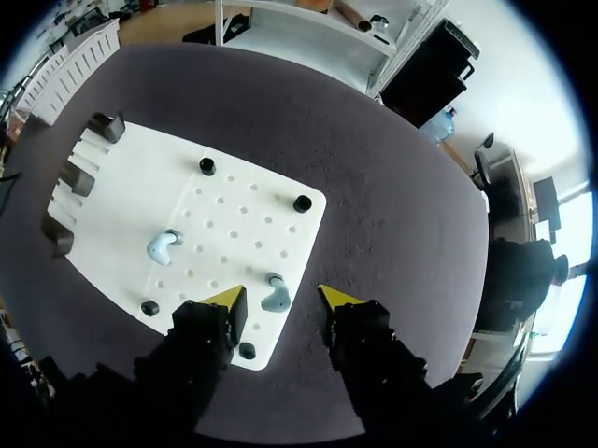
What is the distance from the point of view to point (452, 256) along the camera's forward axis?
201 millimetres

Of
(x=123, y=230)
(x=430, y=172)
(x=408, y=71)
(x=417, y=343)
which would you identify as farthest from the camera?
(x=408, y=71)

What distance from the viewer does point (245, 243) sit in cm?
14.5

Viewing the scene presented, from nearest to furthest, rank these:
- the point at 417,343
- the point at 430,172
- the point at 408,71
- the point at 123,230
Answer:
the point at 123,230 < the point at 417,343 < the point at 430,172 < the point at 408,71

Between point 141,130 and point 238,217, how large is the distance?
0.458 feet

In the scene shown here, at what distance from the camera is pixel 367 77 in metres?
1.140

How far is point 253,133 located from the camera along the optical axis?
0.174 meters

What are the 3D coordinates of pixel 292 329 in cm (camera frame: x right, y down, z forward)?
(0.4, 9.2, 14.4)

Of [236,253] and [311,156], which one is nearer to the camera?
[236,253]

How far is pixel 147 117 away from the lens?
6.07 inches

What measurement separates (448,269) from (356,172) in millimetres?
187

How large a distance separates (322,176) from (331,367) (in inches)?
7.11

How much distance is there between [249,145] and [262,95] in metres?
0.070

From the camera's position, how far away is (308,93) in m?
0.200

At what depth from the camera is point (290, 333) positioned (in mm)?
143

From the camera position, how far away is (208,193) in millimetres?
147

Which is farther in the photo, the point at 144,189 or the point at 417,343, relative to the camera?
the point at 417,343

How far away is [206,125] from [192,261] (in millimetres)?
127

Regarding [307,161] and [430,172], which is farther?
[430,172]

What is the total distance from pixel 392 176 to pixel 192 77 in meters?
0.267

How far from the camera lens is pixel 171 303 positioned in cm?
12.3

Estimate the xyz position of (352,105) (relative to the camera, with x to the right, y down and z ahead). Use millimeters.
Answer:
(83, -144, 212)

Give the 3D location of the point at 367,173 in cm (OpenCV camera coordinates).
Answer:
(8.4, -4.7, 19.1)
